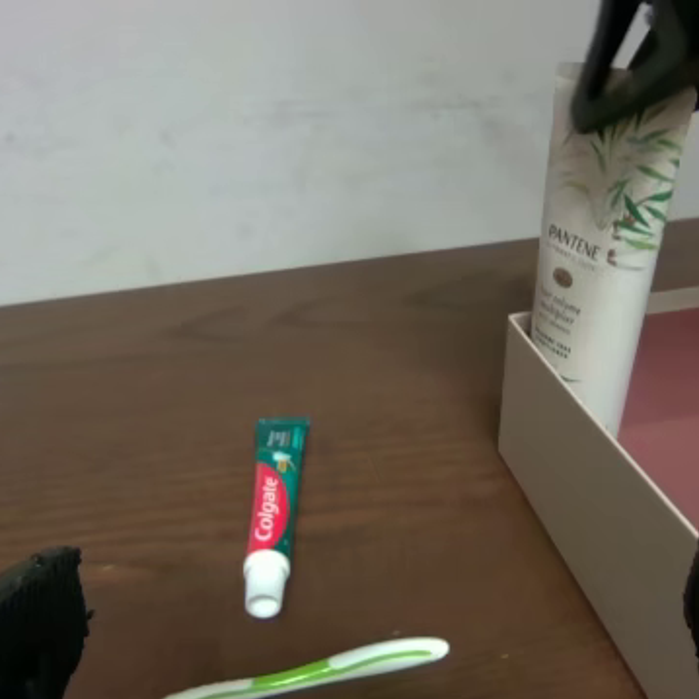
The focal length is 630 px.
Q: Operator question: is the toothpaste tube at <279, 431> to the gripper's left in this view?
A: yes
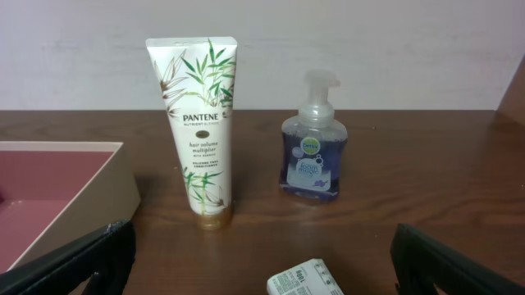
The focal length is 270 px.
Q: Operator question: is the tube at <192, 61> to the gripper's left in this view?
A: yes
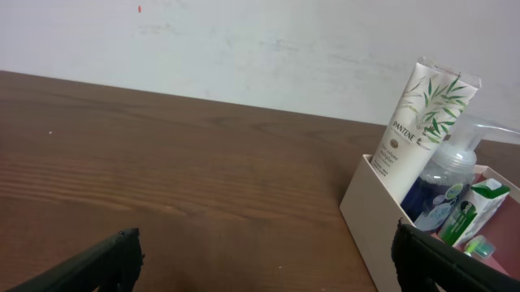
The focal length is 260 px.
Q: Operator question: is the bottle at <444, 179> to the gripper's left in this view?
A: no
